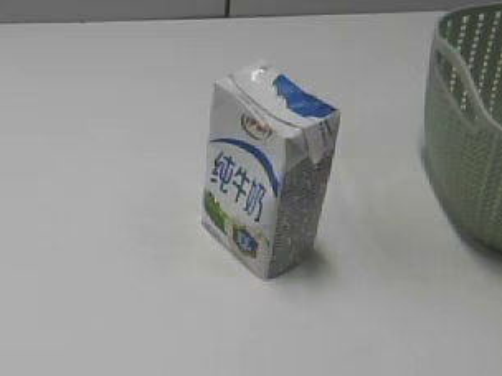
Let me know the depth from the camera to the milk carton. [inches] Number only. 16.8
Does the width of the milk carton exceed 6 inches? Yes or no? no
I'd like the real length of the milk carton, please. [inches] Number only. 4.5
